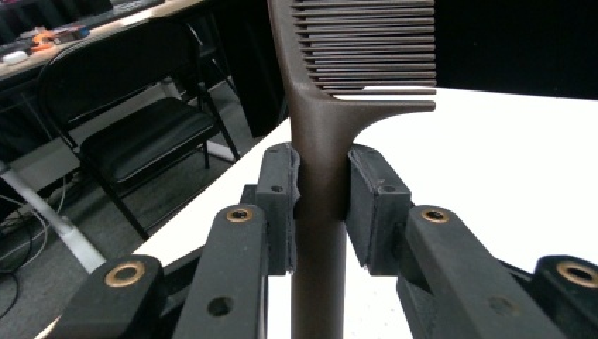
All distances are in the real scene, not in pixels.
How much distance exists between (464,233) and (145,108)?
1.309 meters

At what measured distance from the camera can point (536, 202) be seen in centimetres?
26.8

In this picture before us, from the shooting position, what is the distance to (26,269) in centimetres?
124.8

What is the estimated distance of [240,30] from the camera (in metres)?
1.143

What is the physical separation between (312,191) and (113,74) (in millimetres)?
876

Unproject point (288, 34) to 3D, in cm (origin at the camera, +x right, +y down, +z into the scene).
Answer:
(-0.3, -4.3, 9.7)

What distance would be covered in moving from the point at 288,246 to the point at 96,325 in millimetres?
46

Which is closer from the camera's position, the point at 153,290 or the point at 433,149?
the point at 153,290

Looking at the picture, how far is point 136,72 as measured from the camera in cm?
83.5

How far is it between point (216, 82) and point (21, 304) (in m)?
1.712

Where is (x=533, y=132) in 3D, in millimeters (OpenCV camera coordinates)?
(265, -41, 339)

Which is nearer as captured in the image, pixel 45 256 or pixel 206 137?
pixel 206 137

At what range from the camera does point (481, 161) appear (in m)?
0.321

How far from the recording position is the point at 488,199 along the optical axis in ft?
0.924

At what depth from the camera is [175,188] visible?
4.809 ft

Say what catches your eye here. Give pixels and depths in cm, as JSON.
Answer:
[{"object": "comb", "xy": [322, 134], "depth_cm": 9.7}]

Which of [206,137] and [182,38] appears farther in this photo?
[206,137]

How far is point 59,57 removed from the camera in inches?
26.25
